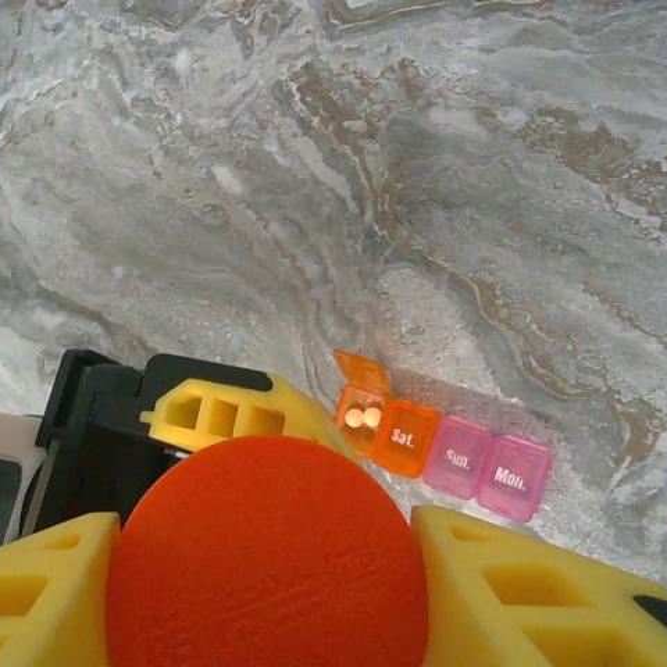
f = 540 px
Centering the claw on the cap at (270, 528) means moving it 1 mm right and 10 mm up.
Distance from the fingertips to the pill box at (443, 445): 222 mm.
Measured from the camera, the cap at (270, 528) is 82 mm away.
